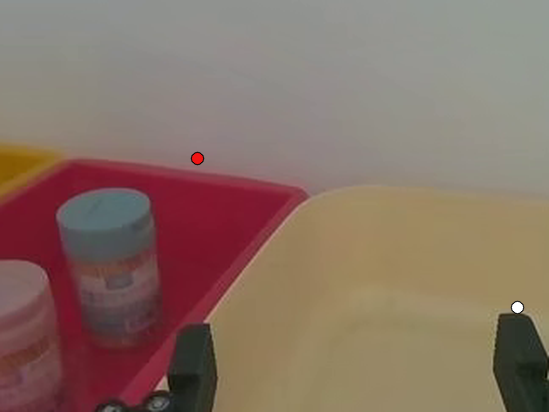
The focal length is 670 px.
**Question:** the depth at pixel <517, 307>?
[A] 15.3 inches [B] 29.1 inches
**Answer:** A

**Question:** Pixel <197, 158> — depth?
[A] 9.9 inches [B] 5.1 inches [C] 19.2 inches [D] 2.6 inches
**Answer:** C

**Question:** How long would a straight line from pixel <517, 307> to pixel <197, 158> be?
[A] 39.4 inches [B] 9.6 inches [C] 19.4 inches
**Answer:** B

